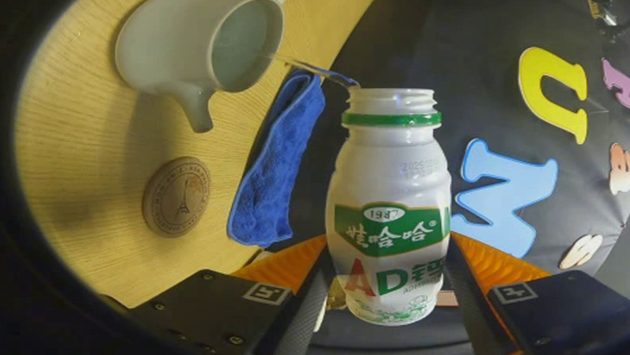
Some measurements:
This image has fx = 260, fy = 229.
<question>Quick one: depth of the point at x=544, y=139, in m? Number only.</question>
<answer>0.487</answer>
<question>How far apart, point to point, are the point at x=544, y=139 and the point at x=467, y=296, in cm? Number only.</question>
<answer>69.4</answer>
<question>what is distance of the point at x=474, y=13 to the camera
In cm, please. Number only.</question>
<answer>45.7</answer>
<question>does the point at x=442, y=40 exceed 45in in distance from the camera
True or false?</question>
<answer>false</answer>
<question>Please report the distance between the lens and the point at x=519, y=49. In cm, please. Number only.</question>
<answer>44.7</answer>
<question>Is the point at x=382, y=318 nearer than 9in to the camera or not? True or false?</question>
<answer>true</answer>
